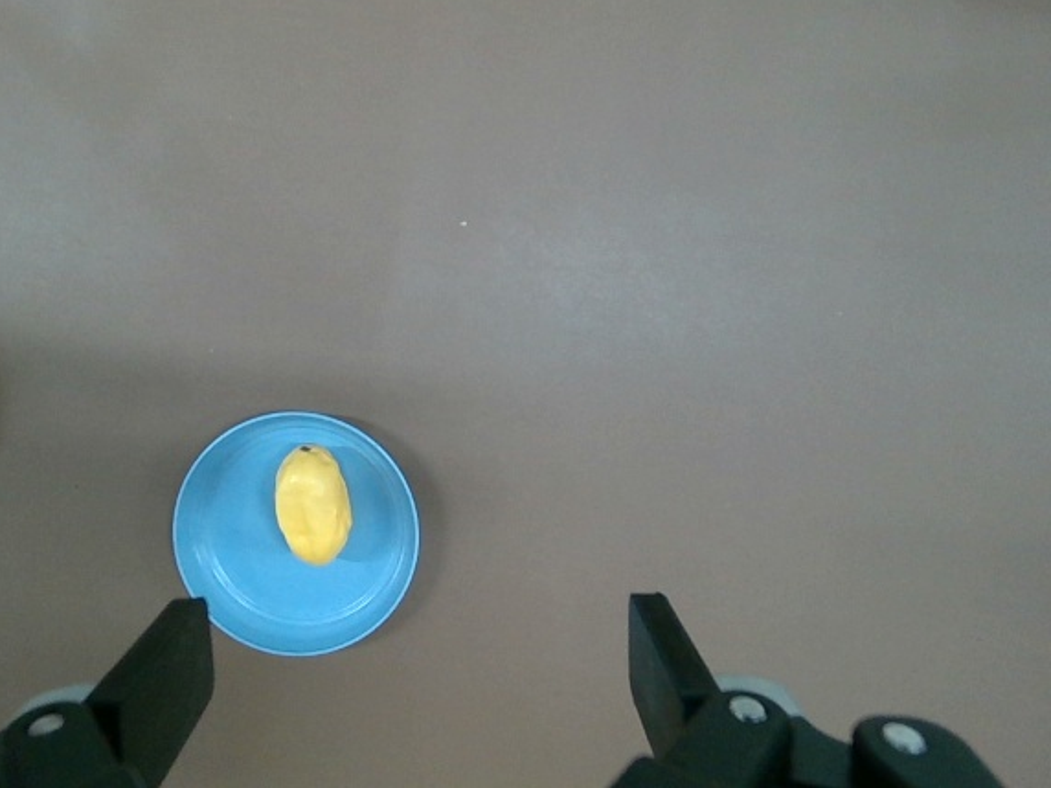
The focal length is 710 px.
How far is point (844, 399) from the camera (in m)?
0.574
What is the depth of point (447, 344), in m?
0.578
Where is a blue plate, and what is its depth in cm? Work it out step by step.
Location: (285, 605)
Edges: (173, 533), (418, 533)
Apparent span = 418 - 173 = 245 px
Real span ≈ 19.6 cm
Depth = focal length * real span / apparent span = 710 * 19.6 / 245 = 56.8 cm
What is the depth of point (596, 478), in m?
0.579
